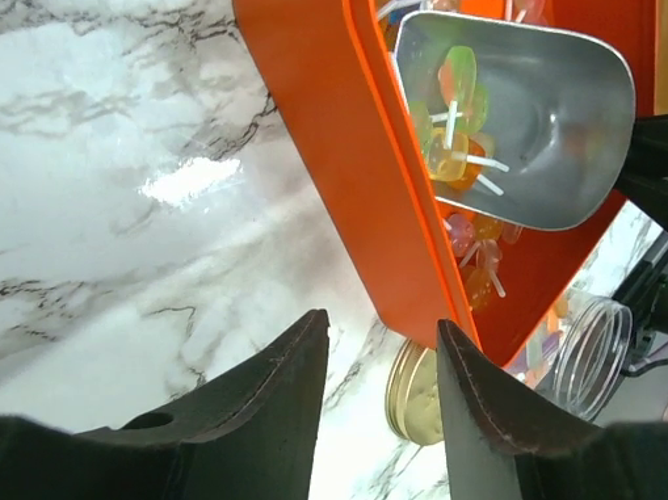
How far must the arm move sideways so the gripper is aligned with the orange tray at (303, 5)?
2.0 cm left.
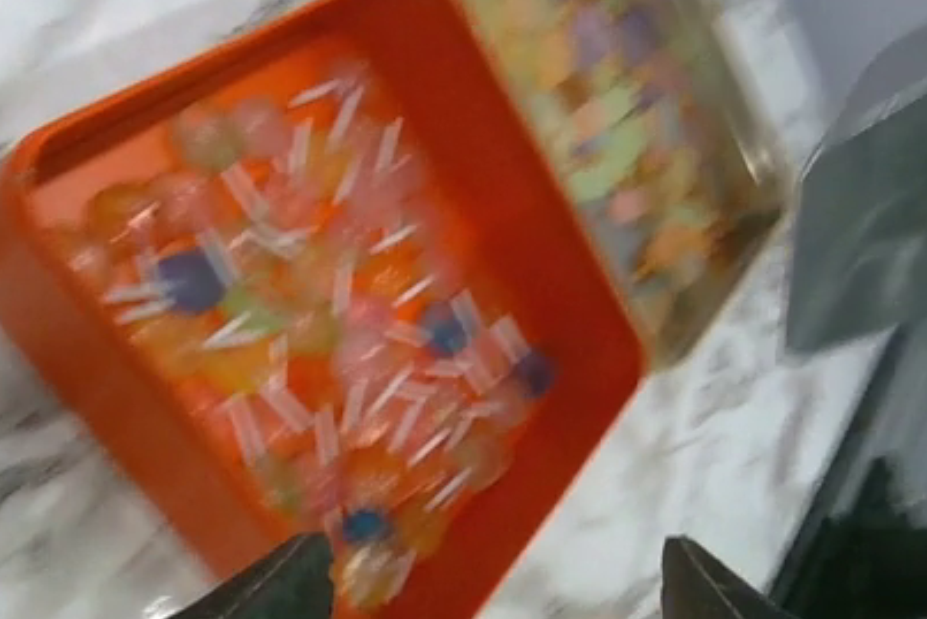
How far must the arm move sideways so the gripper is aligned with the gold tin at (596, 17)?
4.0 cm right.
